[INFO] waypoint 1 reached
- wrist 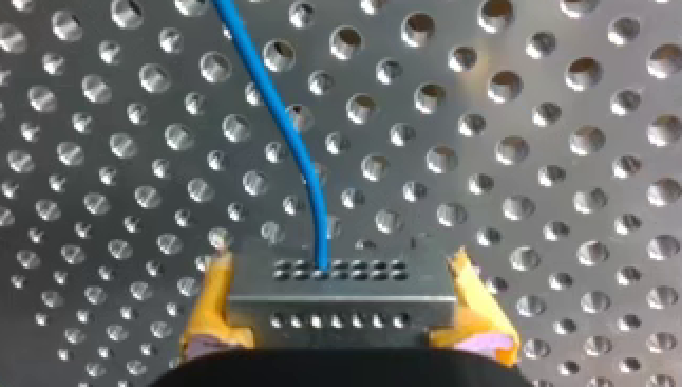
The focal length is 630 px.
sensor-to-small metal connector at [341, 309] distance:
0.11 m
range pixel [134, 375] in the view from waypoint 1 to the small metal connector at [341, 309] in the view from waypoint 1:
0.19 m
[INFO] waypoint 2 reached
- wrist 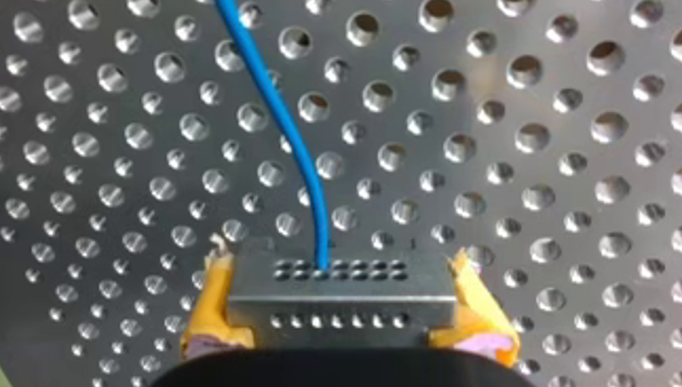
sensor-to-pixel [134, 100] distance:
0.20 m
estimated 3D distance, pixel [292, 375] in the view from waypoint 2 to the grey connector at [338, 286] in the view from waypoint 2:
0.04 m
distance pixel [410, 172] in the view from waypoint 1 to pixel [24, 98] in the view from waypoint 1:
0.12 m
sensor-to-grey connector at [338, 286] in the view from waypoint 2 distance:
0.12 m
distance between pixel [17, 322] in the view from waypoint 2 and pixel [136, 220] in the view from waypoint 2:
0.09 m
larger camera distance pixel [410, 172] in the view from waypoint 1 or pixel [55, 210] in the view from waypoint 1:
pixel [55, 210] in the view from waypoint 1
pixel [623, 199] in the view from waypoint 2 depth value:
0.19 m
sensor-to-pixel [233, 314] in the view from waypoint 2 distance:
0.12 m
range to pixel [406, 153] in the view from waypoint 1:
0.19 m
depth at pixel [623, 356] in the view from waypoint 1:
0.22 m
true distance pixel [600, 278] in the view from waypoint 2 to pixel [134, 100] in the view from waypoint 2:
0.16 m
